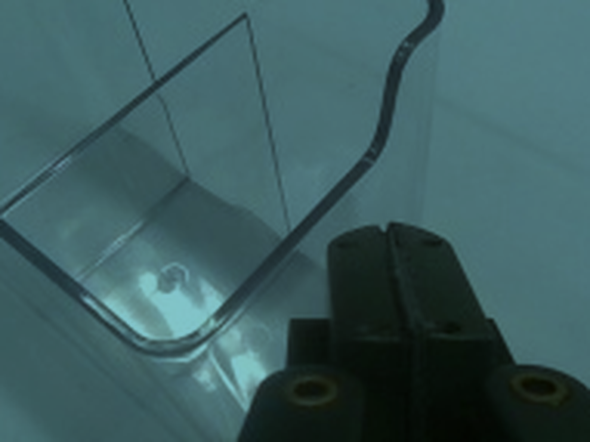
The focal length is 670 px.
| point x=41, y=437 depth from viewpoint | 165 mm. |
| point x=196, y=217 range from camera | 198 mm. |
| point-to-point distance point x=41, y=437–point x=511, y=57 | 183 mm. |
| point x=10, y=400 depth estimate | 172 mm. |
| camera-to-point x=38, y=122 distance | 230 mm. |
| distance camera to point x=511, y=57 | 224 mm. |
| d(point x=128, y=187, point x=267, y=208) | 45 mm. |
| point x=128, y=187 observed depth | 208 mm. |
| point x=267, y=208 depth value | 198 mm. |
